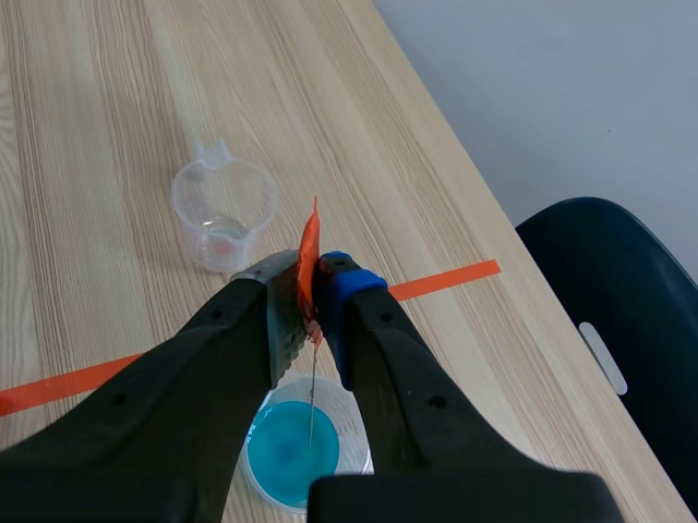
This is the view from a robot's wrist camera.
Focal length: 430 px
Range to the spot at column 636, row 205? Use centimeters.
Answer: 109.1 cm.
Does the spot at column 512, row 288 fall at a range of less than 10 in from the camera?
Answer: No.
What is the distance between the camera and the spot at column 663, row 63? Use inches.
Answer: 31.6 in.
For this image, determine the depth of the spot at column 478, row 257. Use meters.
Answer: 0.556 m.
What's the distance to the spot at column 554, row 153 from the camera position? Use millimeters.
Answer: 1022 mm.
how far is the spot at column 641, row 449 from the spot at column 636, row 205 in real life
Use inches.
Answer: 31.7 in.
